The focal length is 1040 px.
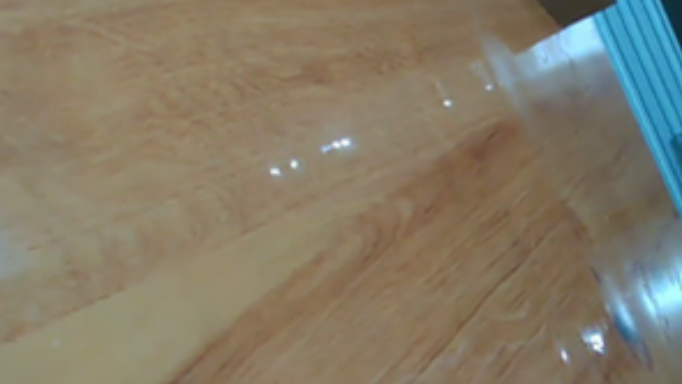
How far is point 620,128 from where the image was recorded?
2.830 feet

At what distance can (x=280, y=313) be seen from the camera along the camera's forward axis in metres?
0.45

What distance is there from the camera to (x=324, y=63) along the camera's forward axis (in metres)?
0.55

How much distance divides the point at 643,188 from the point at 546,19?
0.539 feet

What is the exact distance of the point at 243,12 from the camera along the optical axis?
0.51 m

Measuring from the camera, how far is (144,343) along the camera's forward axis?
386 mm

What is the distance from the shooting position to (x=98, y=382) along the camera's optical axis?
1.195 feet

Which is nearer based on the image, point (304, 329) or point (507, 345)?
point (304, 329)

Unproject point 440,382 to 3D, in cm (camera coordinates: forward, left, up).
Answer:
(51.8, -4.9, -9.5)

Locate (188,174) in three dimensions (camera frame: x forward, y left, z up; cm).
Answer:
(43.7, 6.0, 0.6)

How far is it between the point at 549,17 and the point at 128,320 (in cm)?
53.1

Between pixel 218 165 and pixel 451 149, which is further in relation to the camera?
pixel 451 149

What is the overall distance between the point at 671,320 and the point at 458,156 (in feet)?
0.94

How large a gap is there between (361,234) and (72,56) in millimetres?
162

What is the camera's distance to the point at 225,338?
417 mm

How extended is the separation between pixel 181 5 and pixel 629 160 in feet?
1.59

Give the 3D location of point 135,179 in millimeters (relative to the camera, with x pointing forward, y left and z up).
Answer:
(414, 76, 4)

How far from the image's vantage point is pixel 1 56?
39.0 cm

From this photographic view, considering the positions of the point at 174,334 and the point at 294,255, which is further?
the point at 294,255

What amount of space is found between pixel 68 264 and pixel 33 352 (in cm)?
3.6

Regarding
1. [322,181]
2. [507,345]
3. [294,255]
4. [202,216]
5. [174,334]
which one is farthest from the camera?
[507,345]

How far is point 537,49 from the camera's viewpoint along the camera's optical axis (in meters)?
0.78

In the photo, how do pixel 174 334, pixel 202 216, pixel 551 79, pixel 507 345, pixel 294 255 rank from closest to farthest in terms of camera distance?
pixel 174 334 → pixel 202 216 → pixel 294 255 → pixel 507 345 → pixel 551 79
